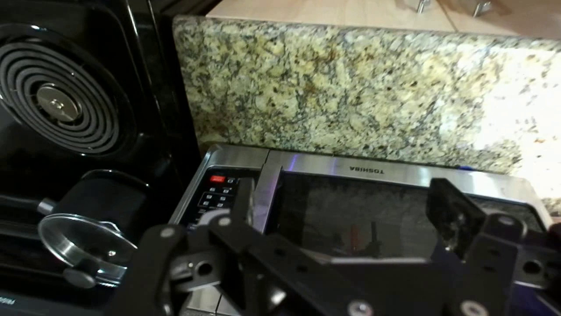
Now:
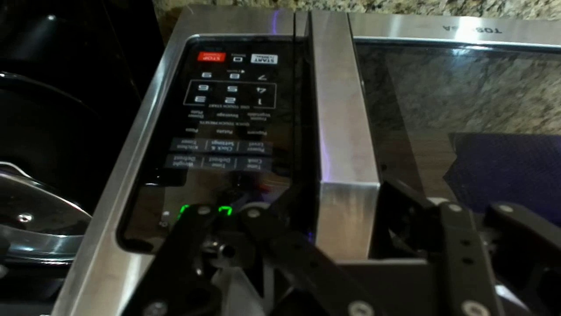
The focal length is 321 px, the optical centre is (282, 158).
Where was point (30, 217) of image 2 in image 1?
[114, 253]
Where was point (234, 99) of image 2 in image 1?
[222, 204]
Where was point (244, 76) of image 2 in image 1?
[230, 191]
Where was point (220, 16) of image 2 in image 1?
[228, 154]
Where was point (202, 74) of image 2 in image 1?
[210, 189]
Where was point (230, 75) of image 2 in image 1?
[224, 190]
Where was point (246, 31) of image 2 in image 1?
[238, 164]
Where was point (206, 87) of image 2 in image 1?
[210, 197]
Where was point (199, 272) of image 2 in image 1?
on the gripper
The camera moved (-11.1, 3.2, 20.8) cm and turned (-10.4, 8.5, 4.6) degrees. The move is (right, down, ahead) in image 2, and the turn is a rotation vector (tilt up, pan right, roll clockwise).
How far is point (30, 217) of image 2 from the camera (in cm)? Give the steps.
Same point in image 1: (114, 253)
Lens distortion: small
With the camera's turn undone = (114, 253) rotated by (10.4, -8.5, -4.6) degrees = (63, 213)
Disparity in x = 63 − 30 = 33 px
Pixels from centre = 63 − 282 = -219 px
Depth = (focal length × move right − pixels from centre × move ahead) / disparity = (321 × (-11.1) − (-219) × 20.8) / 33 = (-3563.1 − (-4555.2)) / 33 = 992.1 / 33 = 30.1 cm
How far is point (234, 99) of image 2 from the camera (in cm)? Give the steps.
Same point in image 1: (222, 204)
Lens distortion: small
With the camera's turn undone = (222, 204) rotated by (10.4, -8.5, -4.6) degrees = (174, 153)
Disparity in x = 174 − 234 = -60 px
Pixels from centre = 174 − 282 = -108 px
Depth = (focal length × move right − pixels from centre × move ahead) / disparity = (321 × (-11.1) − (-108) × 20.8) / (-60) = (-3563.1 − (-2246.4)) / (-60) = -1316.7 / (-60) = 21.9 cm
